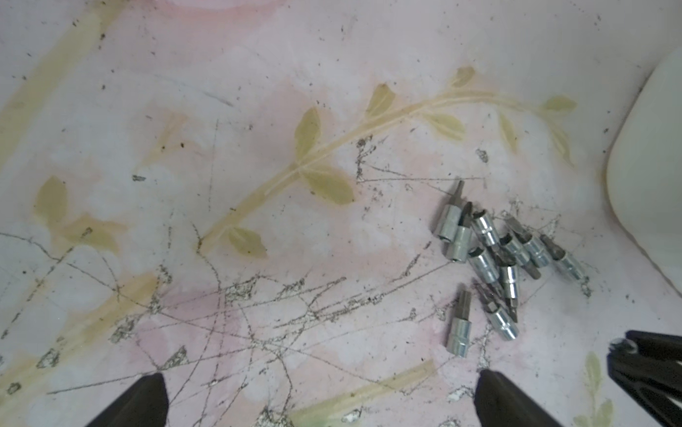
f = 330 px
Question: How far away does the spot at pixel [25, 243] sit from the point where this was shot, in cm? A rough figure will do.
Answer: 13 cm.

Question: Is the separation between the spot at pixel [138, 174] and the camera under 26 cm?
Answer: Yes.

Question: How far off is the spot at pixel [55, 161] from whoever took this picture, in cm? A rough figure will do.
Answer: 13 cm.

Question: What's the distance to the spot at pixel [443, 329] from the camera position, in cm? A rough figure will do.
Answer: 19 cm.

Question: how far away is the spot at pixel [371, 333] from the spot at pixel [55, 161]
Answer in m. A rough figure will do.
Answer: 0.16 m.

